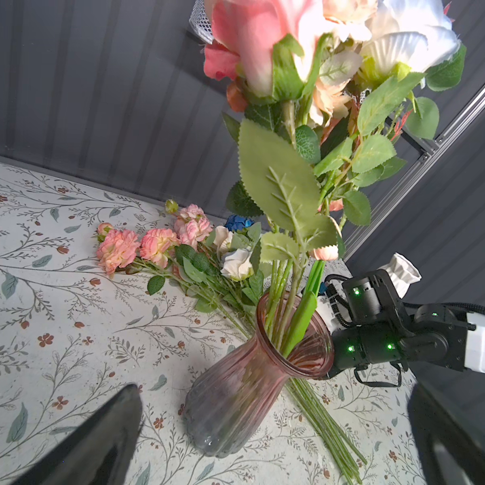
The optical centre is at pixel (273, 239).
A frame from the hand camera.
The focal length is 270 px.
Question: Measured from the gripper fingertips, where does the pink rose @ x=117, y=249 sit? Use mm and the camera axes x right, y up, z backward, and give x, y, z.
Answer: (-249, 41, -337)

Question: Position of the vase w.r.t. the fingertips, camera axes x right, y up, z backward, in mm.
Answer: (-47, -110, -214)

